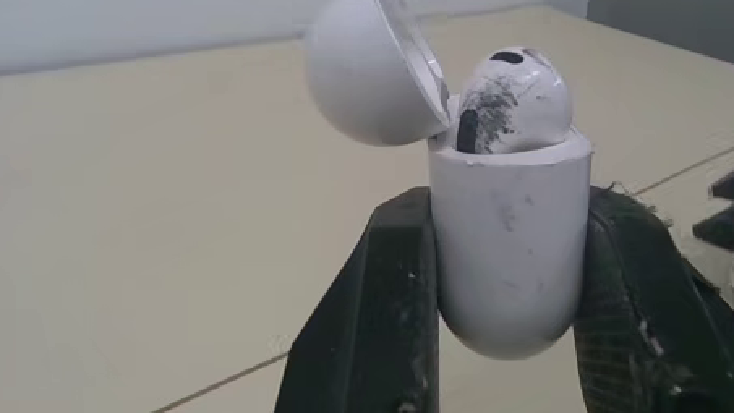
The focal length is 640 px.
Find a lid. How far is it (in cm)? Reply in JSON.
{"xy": [358, 65], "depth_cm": 6.9}
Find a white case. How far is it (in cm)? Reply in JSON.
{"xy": [507, 251], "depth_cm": 7.3}
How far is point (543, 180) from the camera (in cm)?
7.3
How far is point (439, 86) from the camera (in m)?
0.078
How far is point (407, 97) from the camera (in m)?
0.072
